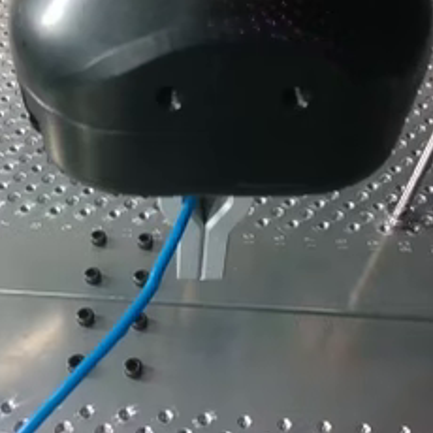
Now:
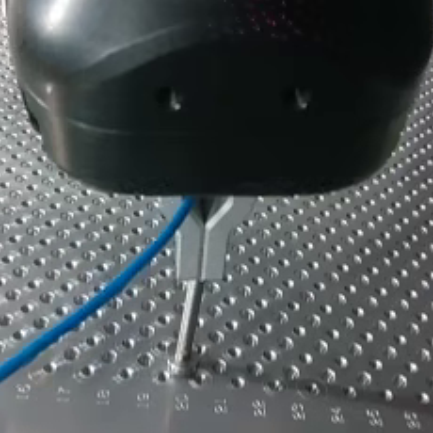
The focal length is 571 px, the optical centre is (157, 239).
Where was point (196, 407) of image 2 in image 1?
[417, 251]
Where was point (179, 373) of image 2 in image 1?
[397, 227]
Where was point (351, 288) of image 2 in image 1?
out of view
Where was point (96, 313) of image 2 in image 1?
hidden
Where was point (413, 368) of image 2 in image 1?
out of view
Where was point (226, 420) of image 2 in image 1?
out of view
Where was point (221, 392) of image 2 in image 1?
out of view
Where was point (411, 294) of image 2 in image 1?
out of view
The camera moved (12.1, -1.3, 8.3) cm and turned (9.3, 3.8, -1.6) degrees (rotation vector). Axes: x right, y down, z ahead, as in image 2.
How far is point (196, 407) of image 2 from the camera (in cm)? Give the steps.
In image 1: (417, 251)
Lens distortion: small
With the camera's turn undone = (417, 251) rotated by (-9.3, -3.8, 1.6) degrees = (375, 350)
Shift in x = 375 - 196 = 179 px
Pixels from centre = 375 - 157 = 218 px
Depth = (focal length * move right - pixels from centre * move ahead) / shift = (571 * 12.1 - 218 * 8.3) / 179 = (6909.1 - 1809.4) / 179 = 5099.7 / 179 = 28.5 cm
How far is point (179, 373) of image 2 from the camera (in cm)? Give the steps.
In image 1: (397, 227)
Lens distortion: small
With the camera's turn undone = (397, 227) rotated by (-9.3, -3.8, 1.6) degrees = (355, 326)
Shift in x = 355 - 179 = 176 px
Pixels from centre = 355 - 157 = 198 px
Depth = (focal length * move right - pixels from centre * move ahead) / shift = (571 * 12.1 - 198 * 8.3) / 176 = (6909.1 - 1643.4) / 176 = 5265.7 / 176 = 29.9 cm
